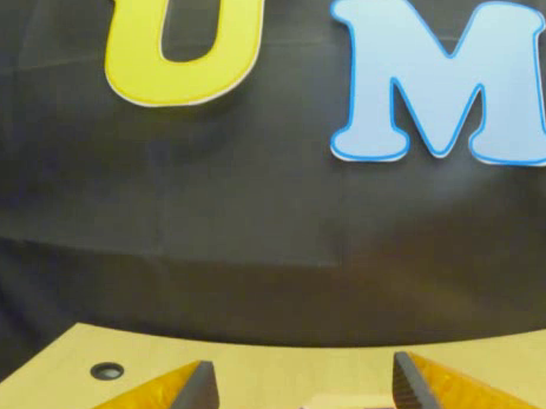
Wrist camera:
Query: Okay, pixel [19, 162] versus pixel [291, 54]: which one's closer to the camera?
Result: That would be pixel [291, 54].
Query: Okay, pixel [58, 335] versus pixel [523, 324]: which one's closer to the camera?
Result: That would be pixel [523, 324].
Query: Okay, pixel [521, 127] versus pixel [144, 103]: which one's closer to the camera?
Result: That would be pixel [521, 127].
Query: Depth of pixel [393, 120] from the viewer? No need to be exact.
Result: I'd say 534 mm.
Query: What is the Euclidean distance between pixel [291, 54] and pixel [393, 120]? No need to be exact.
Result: Best guess: 202 mm.
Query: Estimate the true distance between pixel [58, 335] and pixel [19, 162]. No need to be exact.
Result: I'd say 431 mm.
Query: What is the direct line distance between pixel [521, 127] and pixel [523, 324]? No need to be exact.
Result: Straight line: 414 mm.
